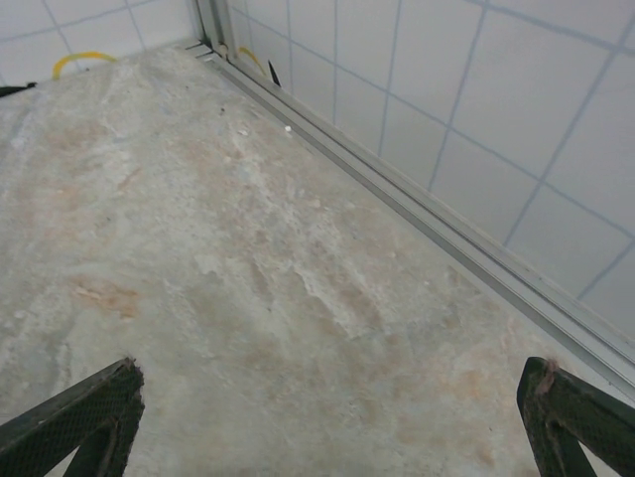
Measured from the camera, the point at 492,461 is 17.5 cm away.
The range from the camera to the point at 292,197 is 28.6 cm.
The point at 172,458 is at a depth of 17.8 cm.
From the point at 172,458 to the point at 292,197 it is 17.7 cm.
